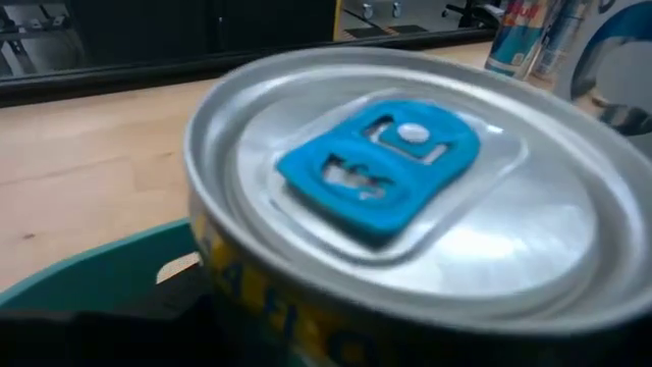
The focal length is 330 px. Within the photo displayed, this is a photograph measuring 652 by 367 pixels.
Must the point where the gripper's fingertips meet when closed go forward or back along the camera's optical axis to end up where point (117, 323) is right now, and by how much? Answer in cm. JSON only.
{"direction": "back", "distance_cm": 6.5}

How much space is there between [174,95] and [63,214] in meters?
0.165

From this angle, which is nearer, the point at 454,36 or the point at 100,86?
the point at 100,86

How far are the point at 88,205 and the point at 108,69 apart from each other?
183 mm

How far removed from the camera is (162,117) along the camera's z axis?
29.3cm

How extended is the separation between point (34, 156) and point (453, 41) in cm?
54.7

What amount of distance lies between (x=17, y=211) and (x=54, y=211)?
2.0 cm

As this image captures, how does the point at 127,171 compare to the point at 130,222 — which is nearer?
the point at 130,222

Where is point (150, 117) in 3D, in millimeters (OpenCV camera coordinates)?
(-159, -61, 292)

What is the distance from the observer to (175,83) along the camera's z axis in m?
0.348

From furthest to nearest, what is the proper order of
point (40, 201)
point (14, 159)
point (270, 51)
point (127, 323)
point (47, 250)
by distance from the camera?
point (270, 51) > point (14, 159) > point (40, 201) > point (47, 250) > point (127, 323)

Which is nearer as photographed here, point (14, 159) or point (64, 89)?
point (14, 159)

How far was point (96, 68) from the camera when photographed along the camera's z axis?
0.321m

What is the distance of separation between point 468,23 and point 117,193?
63.0 centimetres

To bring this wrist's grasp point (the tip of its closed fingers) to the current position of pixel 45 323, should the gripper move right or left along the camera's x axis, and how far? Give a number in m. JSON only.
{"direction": "left", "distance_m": 0.040}

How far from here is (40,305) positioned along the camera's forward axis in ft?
0.286

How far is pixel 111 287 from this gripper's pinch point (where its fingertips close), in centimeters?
7.9

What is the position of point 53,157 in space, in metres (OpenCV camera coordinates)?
(-0.202, -0.021, 0.240)

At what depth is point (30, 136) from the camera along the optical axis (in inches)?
10.13

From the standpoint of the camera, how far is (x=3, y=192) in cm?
21.1

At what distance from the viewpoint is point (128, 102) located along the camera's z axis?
1.010ft

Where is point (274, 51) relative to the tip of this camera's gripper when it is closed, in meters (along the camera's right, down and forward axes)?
(-0.075, -0.182, 0.287)

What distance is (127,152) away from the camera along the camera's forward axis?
0.830 feet

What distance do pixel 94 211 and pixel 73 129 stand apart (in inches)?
4.26

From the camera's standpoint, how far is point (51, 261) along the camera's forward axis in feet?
0.580

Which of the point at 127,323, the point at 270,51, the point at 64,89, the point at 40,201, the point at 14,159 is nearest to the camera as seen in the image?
the point at 127,323

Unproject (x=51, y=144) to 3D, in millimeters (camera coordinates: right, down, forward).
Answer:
(-214, -33, 252)
